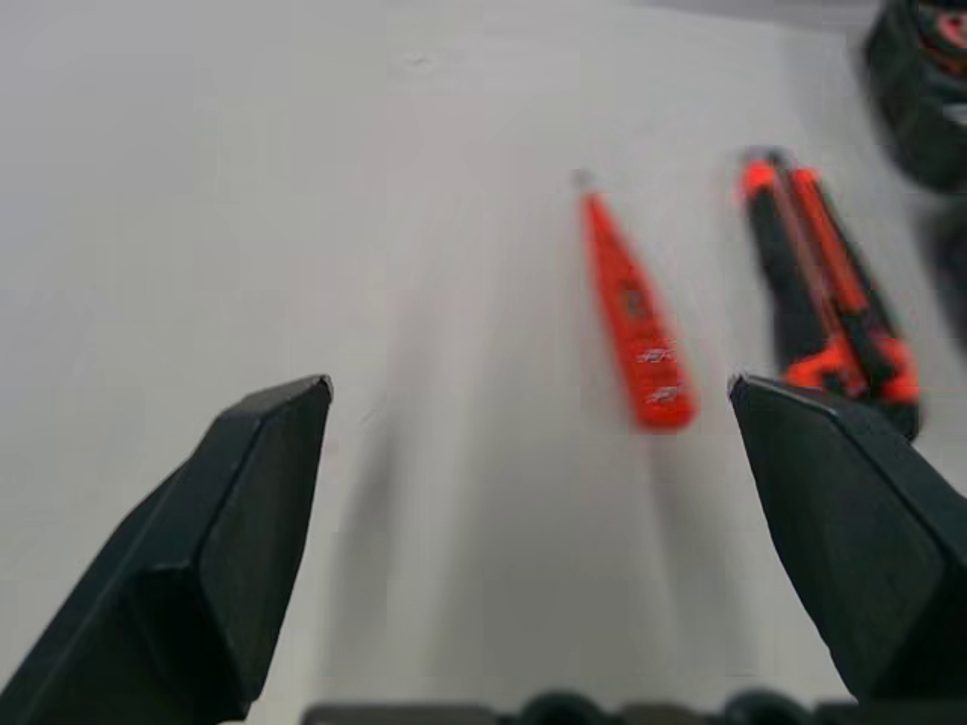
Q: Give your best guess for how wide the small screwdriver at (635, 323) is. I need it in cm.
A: 1.8 centimetres.
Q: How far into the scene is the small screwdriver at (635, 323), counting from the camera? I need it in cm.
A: 18.8 centimetres.
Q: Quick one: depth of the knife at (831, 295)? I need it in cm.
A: 19.7 centimetres.
